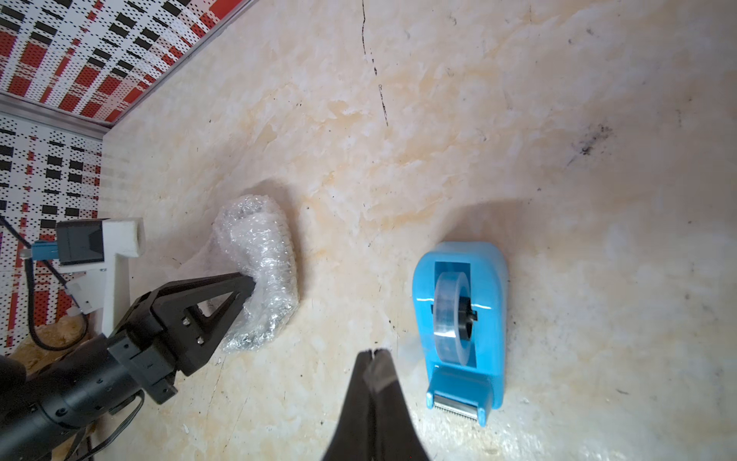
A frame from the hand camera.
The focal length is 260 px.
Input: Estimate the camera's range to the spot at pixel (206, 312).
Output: 27.4 cm
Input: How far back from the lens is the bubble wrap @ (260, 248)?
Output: 25.9 cm
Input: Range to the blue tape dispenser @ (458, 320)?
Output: 14.1 cm
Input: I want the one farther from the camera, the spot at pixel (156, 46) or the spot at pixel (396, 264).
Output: the spot at pixel (156, 46)
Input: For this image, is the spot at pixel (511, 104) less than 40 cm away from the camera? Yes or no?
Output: yes
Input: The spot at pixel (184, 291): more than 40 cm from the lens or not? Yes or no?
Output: no
